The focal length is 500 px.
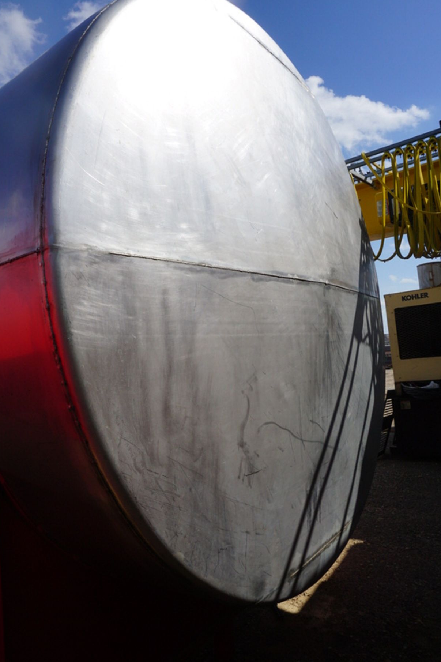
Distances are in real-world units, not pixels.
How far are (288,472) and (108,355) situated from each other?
28.1 inches

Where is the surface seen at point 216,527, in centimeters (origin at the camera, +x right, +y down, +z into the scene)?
(-1, 47, 119)

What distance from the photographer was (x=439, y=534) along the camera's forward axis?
3.52 metres

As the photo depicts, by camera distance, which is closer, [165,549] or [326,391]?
[165,549]

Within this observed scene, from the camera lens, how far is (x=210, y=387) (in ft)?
3.88

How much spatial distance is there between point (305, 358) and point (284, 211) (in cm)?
45

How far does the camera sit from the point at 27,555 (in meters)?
1.29

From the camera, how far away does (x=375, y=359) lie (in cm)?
211

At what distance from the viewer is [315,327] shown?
1.58m

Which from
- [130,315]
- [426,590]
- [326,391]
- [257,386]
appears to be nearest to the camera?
[130,315]

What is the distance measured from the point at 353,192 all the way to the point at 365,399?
885mm

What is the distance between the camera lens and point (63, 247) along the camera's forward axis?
37.2 inches

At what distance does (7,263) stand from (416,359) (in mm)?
5708

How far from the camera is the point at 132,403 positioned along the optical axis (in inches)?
40.0

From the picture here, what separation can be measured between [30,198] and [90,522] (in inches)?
27.0

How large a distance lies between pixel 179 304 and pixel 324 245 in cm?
77

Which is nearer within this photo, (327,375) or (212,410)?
(212,410)

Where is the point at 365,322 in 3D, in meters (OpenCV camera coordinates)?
(0.58, -0.03, 2.01)

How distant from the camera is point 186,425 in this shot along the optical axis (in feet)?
3.70

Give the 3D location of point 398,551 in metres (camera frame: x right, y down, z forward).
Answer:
(1.15, 1.43, 3.28)

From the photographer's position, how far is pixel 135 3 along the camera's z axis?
4.15 ft

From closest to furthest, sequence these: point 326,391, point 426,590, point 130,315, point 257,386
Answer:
point 130,315, point 257,386, point 326,391, point 426,590

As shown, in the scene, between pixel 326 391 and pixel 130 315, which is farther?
pixel 326 391
